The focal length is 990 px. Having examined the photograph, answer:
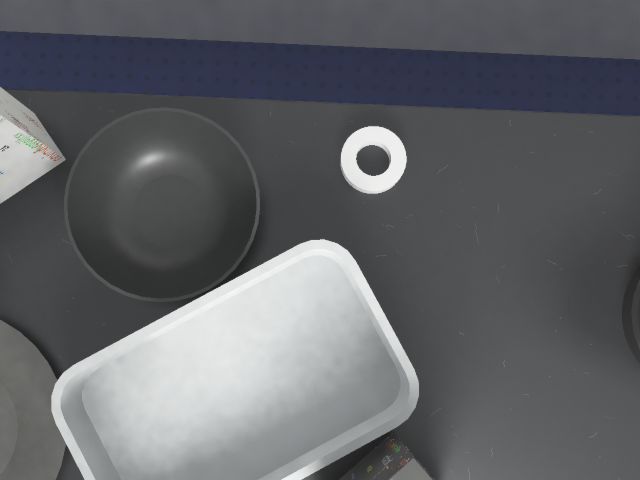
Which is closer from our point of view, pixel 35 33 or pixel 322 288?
pixel 322 288

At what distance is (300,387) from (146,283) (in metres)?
0.168

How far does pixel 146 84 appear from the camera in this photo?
176.9cm

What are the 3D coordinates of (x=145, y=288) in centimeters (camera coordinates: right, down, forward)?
(-15.4, 4.3, 86.9)

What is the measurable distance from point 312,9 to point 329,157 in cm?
72.3

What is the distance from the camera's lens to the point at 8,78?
176.5 centimetres

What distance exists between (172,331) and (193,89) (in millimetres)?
944

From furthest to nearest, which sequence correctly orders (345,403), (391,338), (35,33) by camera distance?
1. (35,33)
2. (345,403)
3. (391,338)

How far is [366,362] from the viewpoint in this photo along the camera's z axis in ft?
2.950

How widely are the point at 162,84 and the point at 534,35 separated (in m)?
0.656

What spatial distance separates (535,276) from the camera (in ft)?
2.989

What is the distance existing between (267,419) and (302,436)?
35 mm

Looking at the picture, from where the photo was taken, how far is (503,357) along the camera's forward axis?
0.904 meters

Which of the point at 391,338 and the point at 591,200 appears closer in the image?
the point at 391,338

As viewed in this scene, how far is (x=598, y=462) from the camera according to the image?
89.8 centimetres

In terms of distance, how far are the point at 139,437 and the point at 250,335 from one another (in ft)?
0.444

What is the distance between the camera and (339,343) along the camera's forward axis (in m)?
0.900

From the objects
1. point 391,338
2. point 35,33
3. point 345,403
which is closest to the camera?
point 391,338

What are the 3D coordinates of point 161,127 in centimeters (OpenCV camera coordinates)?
(-14.2, -10.1, 88.4)

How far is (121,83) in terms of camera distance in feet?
5.800

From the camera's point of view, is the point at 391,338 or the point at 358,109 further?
the point at 358,109

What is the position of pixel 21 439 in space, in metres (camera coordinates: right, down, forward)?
(-0.268, 0.179, 0.886)

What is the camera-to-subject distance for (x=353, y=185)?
90.4cm
